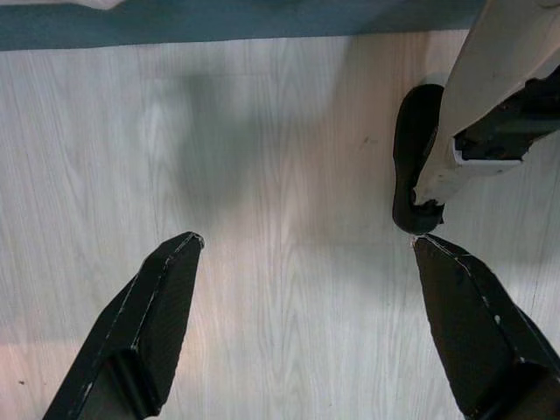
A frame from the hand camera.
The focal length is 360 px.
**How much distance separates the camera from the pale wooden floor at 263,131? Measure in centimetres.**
52.3 cm

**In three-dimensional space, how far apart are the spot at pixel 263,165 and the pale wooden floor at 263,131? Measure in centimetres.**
5.0 cm

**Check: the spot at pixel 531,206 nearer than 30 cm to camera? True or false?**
False

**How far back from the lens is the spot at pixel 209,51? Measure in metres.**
0.501 m

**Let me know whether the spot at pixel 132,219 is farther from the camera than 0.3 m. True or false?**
True

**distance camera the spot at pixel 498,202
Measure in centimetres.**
51.3 cm

